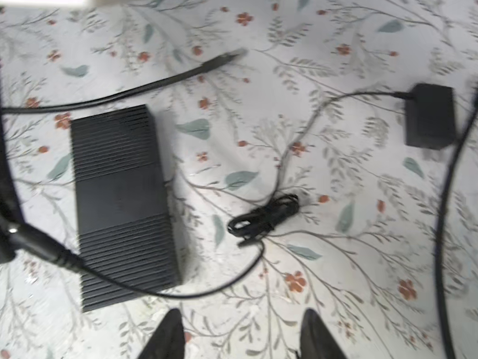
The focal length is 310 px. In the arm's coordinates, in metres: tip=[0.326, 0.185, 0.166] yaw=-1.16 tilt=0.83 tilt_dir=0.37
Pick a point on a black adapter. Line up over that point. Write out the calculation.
Black adapter: at (429, 106)
Spot straight below the gripper: (229, 295)
Error right in the picture ≈ 0.175 m
Error up in the picture ≈ 0.142 m
Picture right, in the arm's axes = (cos(yaw), sin(yaw)) = (cos(-1.16), sin(-1.16)) = (0.399, -0.917)
Picture up, in the arm's axes = (-sin(yaw), cos(yaw)) = (0.917, 0.399)
Move = error right × picture right + error up × picture up = 0.175 × (0.399, -0.917) + 0.142 × (0.917, 0.399) = (0.200, -0.104) m
Goal = tip + move = (0.326, 0.185) + (0.200, -0.104) = (0.526, 0.081) m
Distance to move = √(0.200² + (-0.104)²) = 0.225 m
Lined up before moving (within 0.02 m)? 0.225 ≥ 0.02, so no
